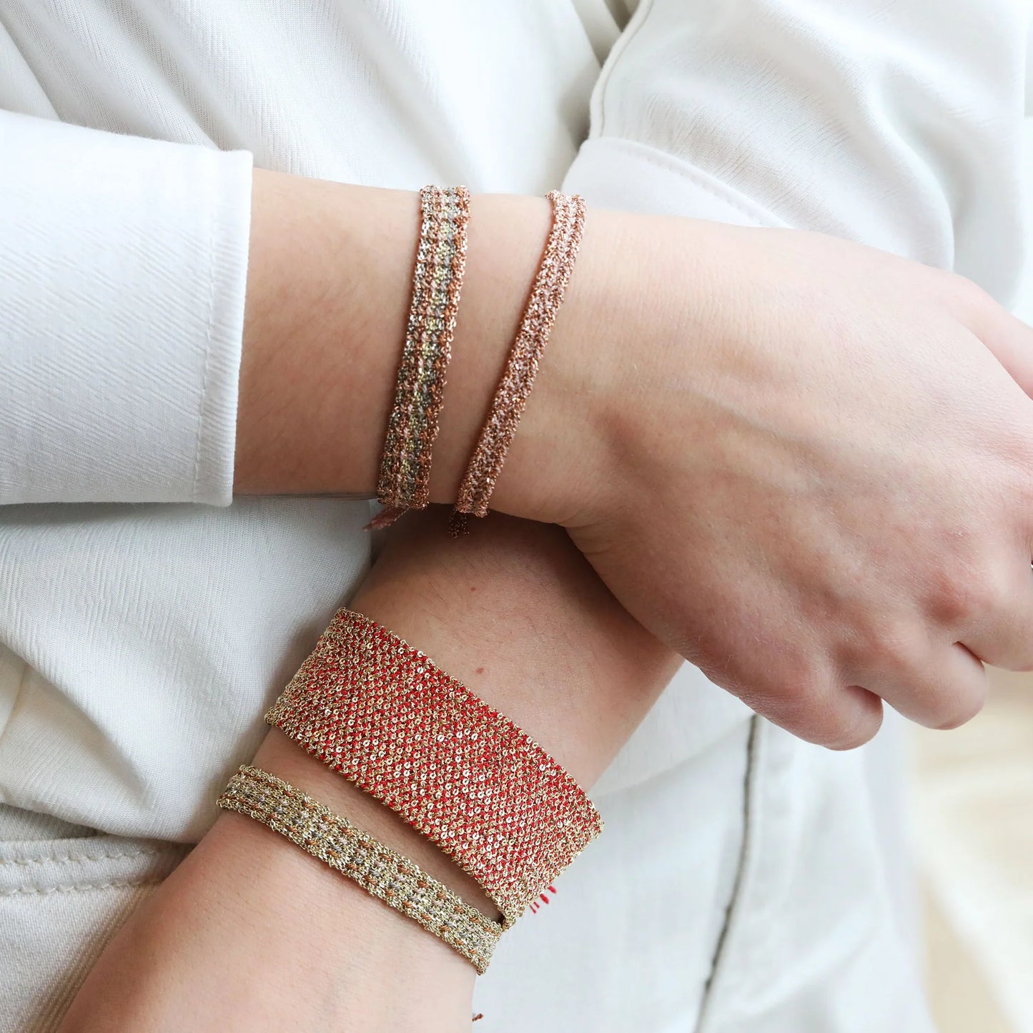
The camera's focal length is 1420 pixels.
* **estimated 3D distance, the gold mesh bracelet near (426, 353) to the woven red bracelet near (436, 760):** 6.9 cm
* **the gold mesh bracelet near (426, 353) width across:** 0.8 cm
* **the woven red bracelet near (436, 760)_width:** 2.4 cm
